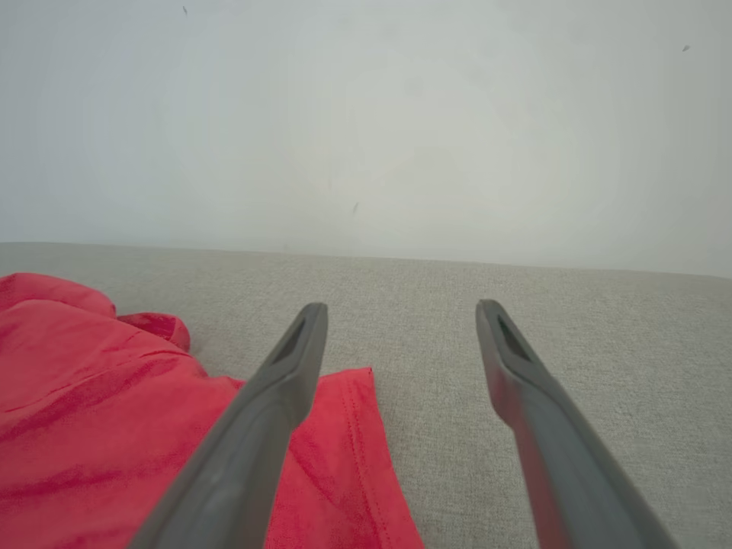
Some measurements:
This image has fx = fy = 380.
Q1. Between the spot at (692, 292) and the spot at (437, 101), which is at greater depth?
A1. The spot at (437, 101)

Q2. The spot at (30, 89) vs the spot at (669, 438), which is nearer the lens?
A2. The spot at (669, 438)

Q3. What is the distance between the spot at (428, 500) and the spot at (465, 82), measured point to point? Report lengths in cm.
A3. 43.2 cm

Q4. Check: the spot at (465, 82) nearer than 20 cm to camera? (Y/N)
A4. N

